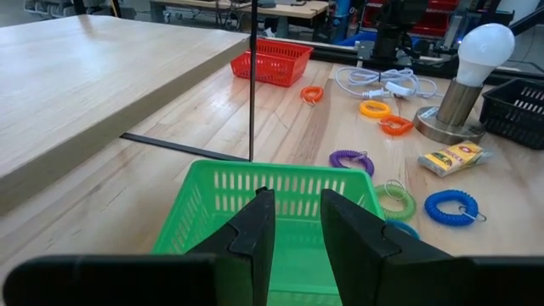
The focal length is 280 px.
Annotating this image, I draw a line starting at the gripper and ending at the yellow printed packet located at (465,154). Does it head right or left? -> right
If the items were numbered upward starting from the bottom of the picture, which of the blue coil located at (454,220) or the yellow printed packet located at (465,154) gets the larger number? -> the yellow printed packet
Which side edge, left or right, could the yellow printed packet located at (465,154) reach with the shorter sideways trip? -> right
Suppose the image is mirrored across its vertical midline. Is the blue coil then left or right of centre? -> left
